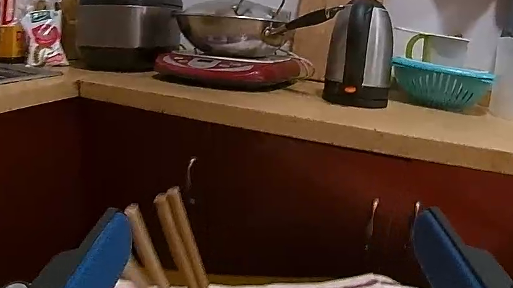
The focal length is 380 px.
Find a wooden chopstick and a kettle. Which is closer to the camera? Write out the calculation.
Wooden chopstick: at (162, 203), depth: about 17.4 cm
Kettle: at (360, 47), depth: about 74.4 cm
Compare the depths: 17.4 < 74.4
Closer to the camera: wooden chopstick
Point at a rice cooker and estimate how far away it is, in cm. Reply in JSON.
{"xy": [127, 23], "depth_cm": 90.1}
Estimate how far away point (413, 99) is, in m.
0.922
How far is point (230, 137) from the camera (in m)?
0.702
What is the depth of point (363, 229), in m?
0.643
